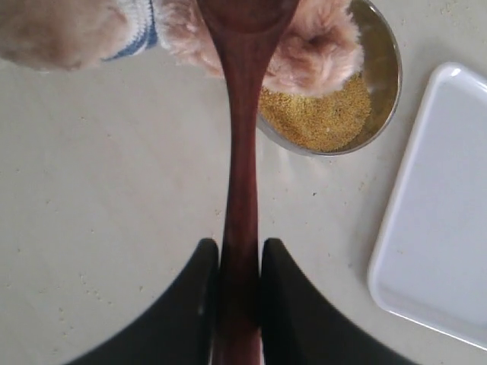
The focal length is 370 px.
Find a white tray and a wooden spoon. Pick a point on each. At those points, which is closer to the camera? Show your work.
White tray: pixel (428, 268), depth ~ 38.1 cm
Wooden spoon: pixel (247, 28), depth ~ 12.7 cm
Depths: 12.7 < 38.1
Closer to the camera: wooden spoon
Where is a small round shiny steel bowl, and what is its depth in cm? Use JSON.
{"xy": [383, 68], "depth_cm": 31.6}
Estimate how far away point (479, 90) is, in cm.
40.8
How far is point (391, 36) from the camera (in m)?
0.310
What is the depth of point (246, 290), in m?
0.100
